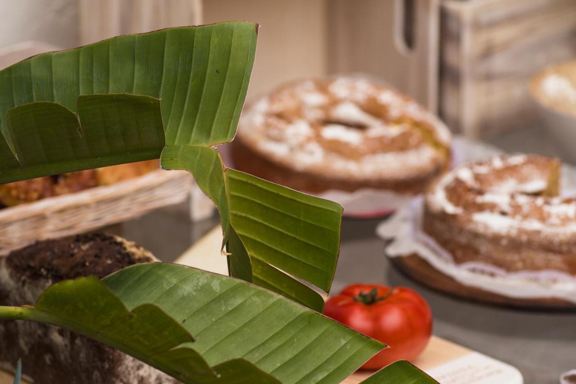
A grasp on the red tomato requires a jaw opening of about 8.7 cm.
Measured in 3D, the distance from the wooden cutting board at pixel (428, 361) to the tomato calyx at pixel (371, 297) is 7.4 cm.
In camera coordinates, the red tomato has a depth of 97.6 cm.
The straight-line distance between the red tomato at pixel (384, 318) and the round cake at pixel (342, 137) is 47.1 cm.
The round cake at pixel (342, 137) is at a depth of 141.5 cm.
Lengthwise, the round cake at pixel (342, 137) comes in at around 25.8 cm.
